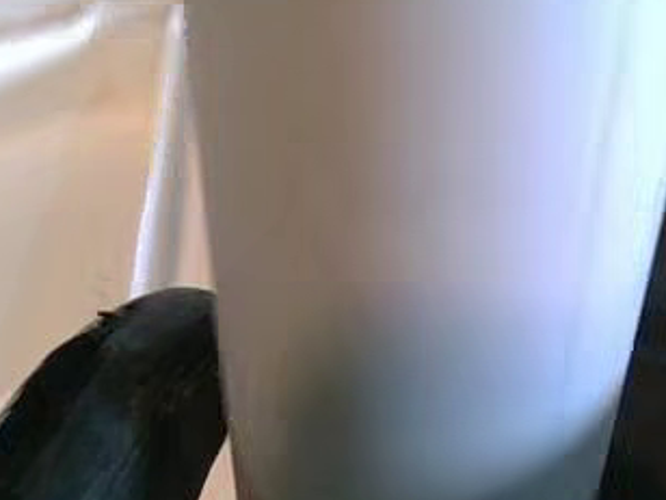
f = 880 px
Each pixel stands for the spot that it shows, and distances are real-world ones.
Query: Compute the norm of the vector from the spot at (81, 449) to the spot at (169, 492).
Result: About 0.9 centimeters
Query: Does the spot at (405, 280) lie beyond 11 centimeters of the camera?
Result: No
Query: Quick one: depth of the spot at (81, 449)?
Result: About 6.8 centimeters
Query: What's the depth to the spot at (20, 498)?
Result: About 6.4 centimeters
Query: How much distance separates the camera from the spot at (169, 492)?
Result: About 7.2 centimeters
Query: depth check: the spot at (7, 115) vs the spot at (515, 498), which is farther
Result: The spot at (7, 115)
